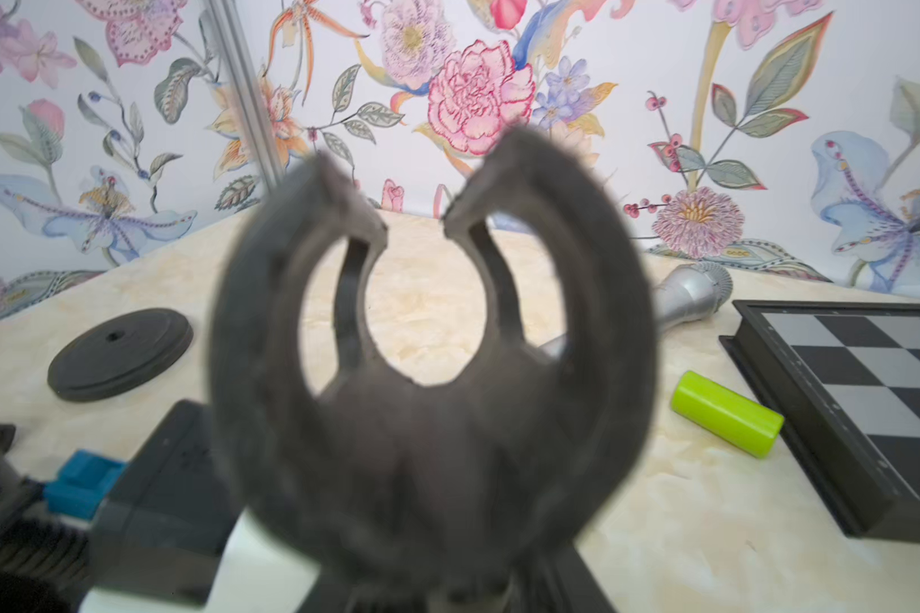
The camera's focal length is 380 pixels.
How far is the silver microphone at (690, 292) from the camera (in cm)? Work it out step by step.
True span ≈ 4.7 cm
Edge pixels: (681, 266), (699, 318)
Apparent span = √((699 − 681)² + (318 − 266)²) = 55 px
Distance = focal length × true span ÷ apparent span = 380 × 4.7 ÷ 55 = 32.5 cm
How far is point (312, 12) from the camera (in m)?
0.564
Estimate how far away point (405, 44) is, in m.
0.523
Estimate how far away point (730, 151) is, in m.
0.414
